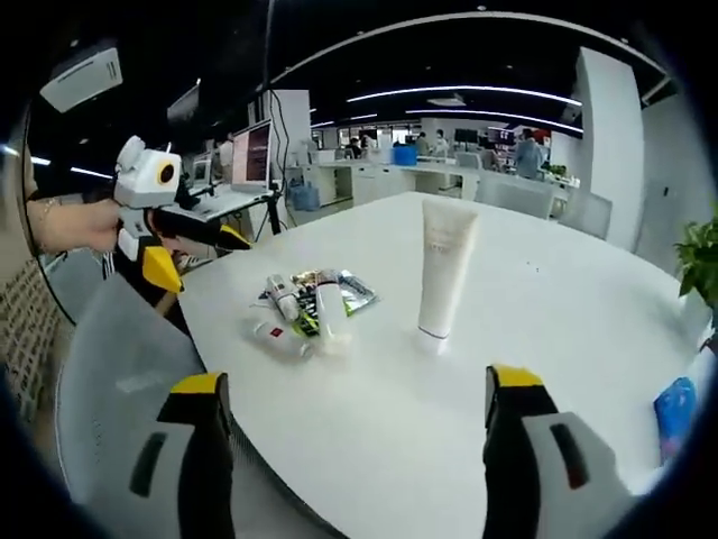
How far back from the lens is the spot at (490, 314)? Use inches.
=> Its depth is about 13.0in.
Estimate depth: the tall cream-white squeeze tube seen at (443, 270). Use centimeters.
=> Around 22.9cm.
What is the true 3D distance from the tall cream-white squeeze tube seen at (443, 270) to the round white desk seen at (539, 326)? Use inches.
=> approx 9.1in
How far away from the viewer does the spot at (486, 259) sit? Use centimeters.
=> That's 49.4cm.
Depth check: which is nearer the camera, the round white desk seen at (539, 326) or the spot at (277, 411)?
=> The spot at (277, 411), by the look of it.
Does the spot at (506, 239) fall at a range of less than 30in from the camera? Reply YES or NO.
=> YES
